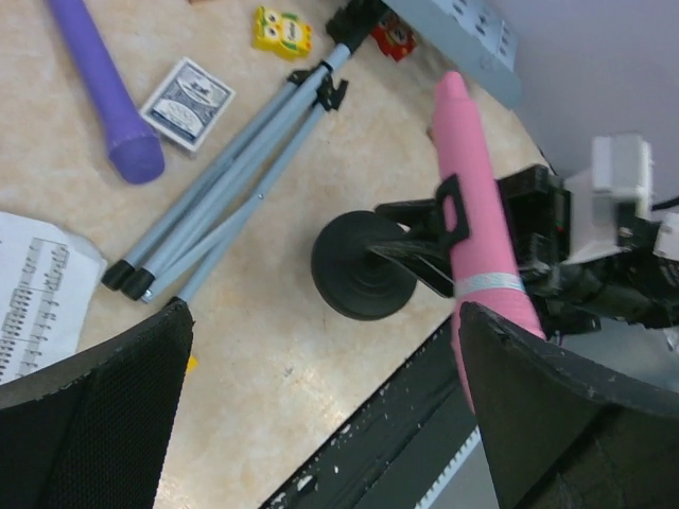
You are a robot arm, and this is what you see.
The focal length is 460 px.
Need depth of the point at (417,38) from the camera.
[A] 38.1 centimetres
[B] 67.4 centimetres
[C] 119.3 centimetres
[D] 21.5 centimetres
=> [B]
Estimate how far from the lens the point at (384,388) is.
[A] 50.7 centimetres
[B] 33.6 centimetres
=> [A]
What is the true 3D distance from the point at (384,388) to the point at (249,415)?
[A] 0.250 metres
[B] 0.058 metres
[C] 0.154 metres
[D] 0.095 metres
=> [C]
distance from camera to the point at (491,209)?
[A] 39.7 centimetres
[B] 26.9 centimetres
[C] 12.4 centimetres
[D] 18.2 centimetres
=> [B]
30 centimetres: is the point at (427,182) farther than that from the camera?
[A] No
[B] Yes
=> [B]
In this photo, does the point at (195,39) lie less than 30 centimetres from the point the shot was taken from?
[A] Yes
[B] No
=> [B]
